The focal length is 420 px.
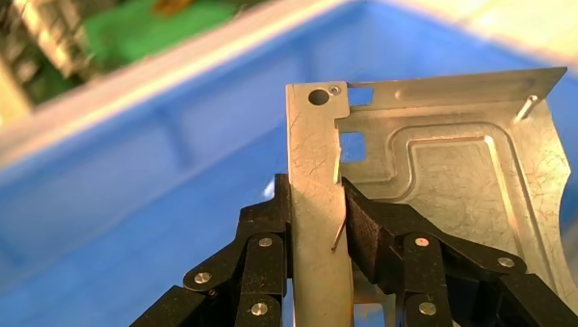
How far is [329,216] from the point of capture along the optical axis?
0.153 m

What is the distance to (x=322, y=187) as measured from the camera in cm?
15.9

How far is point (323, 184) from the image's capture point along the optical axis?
159 mm

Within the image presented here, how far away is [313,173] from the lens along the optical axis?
0.161 m

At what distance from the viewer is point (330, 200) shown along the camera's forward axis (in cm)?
15.6

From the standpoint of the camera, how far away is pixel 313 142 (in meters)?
0.168
